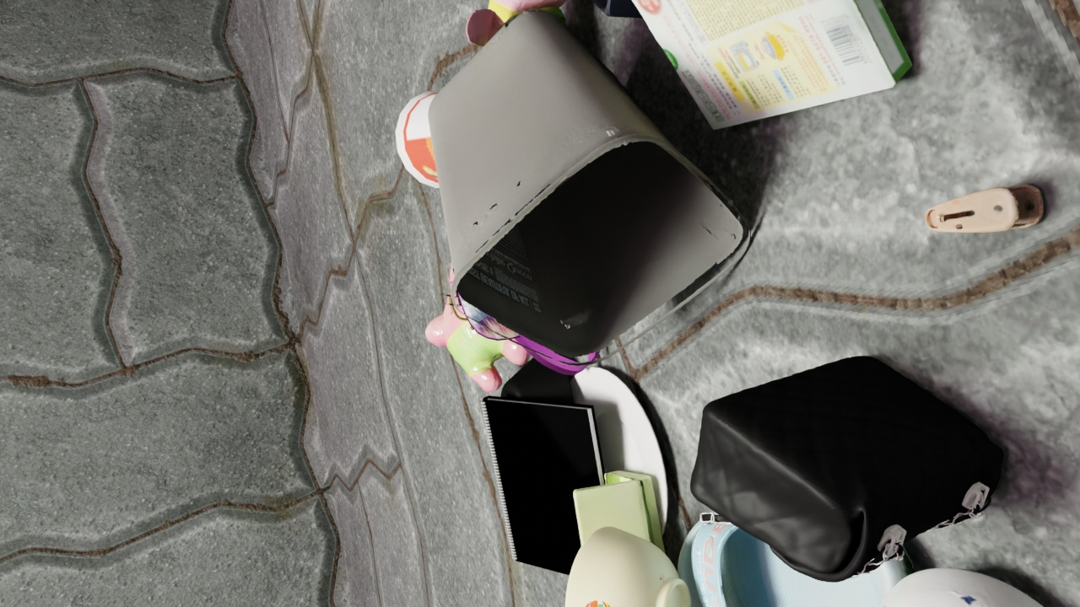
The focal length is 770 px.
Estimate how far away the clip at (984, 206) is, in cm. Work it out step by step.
Edges: (925, 218), (1044, 203)
Real size ~ 6.6 cm
Size in the image = sqrt((1044 - 925)**2 + (218 - 203)**2) = 120 px
Depth = focal length * real size / size in the image = 770 * 6.6 / 120 = 42.4 cm
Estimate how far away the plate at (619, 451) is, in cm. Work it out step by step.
Edges: (611, 370), (664, 530)
Real size ~ 18.2 cm
Size in the image = sqrt((664 - 611)**2 + (530 - 370)**2) = 169 px
Depth = focal length * real size / size in the image = 770 * 18.2 / 169 = 82.9 cm
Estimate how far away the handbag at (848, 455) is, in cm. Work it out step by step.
Edges: (692, 469), (1002, 469)
Real size ~ 18.7 cm
Size in the image = 1002 - 692 = 310 px
Depth = focal length * real size / size in the image = 770 * 18.7 / 310 = 46.4 cm
